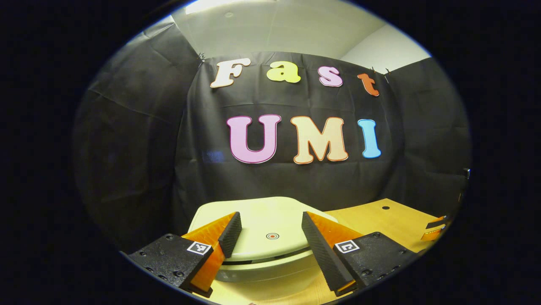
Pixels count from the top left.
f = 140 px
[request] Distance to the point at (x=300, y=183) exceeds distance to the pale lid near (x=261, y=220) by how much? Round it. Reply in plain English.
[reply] The range offset of the point at (x=300, y=183) beyond the pale lid near (x=261, y=220) is 53 cm.
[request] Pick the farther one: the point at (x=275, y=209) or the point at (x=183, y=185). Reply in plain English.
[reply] For the point at (x=275, y=209) versus the point at (x=183, y=185), the deeper object is the point at (x=183, y=185).
